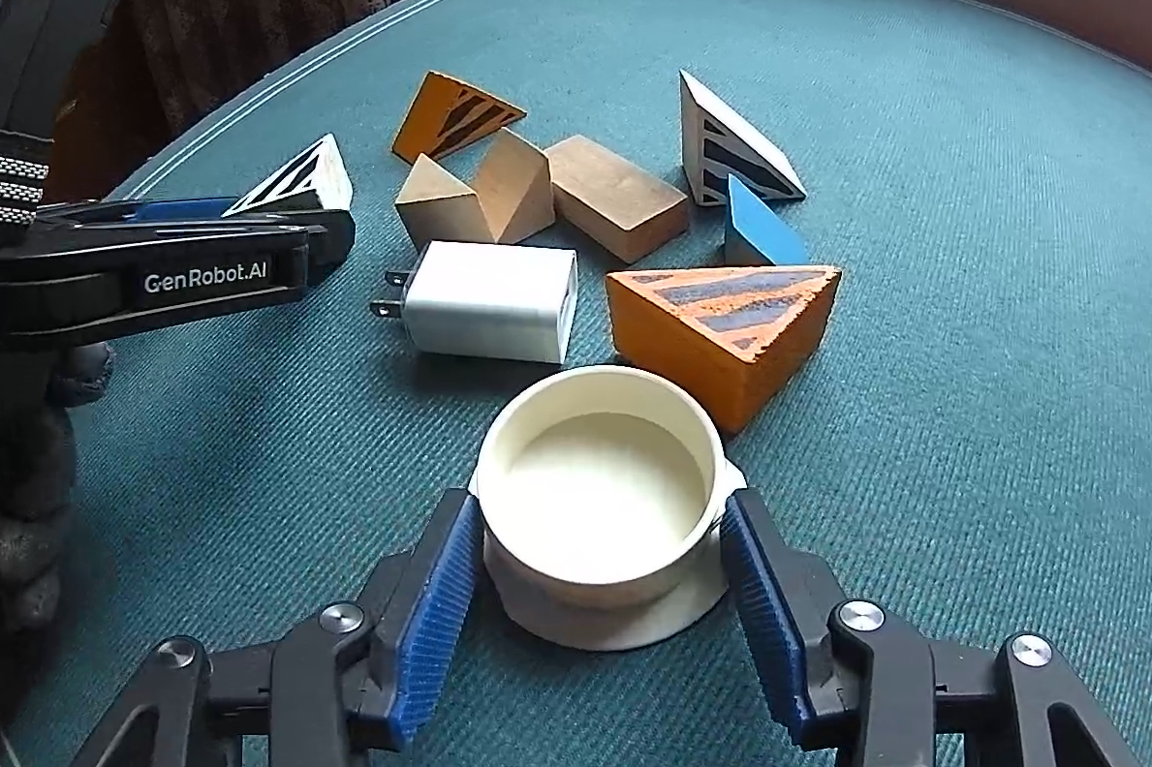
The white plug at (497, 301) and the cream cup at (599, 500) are 2.3 inches apart.
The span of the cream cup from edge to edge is 1.9 inches.
